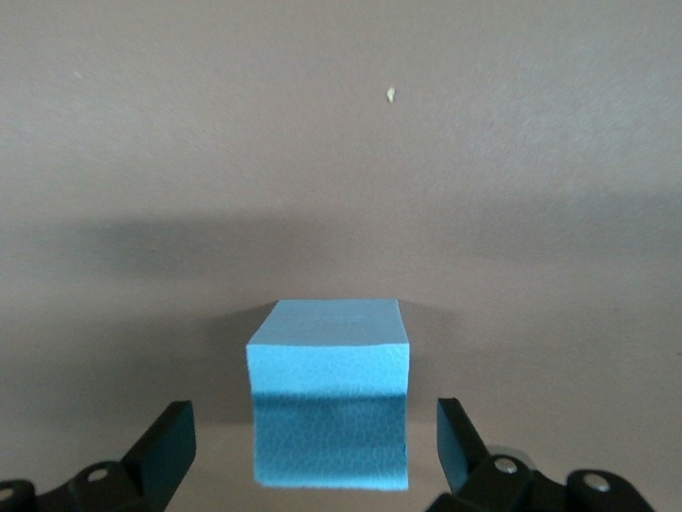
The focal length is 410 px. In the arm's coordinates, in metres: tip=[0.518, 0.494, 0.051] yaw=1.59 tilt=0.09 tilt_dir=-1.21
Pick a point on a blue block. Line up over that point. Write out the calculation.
Blue block: pixel (328, 363)
Spot straight below the gripper: (316, 407)
Gap right in the image ≈ 0.008 m
Gap up in the image ≈ 0.027 m
Image right, in the arm's axes = (cos(yaw), sin(yaw)) = (cos(1.59), sin(1.59)) = (-0.019, 1.000)
Image up, in the arm's axes = (-sin(yaw), cos(yaw)) = (-1.000, -0.019)
Move = gap right · image right + gap up · image up = 0.008 · (-0.019, 1.000) + 0.027 · (-1.000, -0.019) = (-0.027, 0.007) m
New position = tip + move = (0.518, 0.494) + (-0.027, 0.007) = (0.491, 0.501) m
Distance to move = √((-0.027)² + 0.007²) = 0.028 m
Already lined up (within 0.02 m)? 0.028 ≥ 0.02, so no
